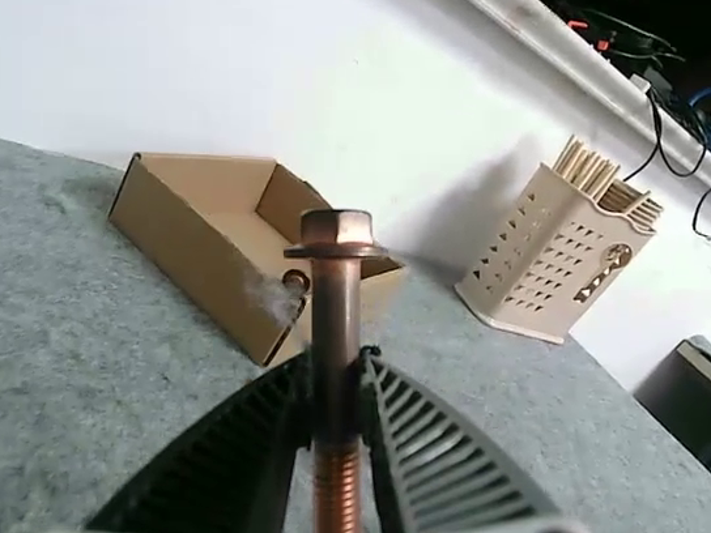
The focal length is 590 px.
Prompt: Can you see the box?
Response: Yes

Prompt: Measure the straight-line distance from the spot at (546,460) to the spot at (652,129). In inches, please.
Response: roughly 16 inches

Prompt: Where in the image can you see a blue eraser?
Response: This image doesn't seem to have a blue eraser in it.

Prompt: Work out how far the spot at (234,205) is from the camera's viewpoint. In inches, please.
Response: Approximately 20 inches.

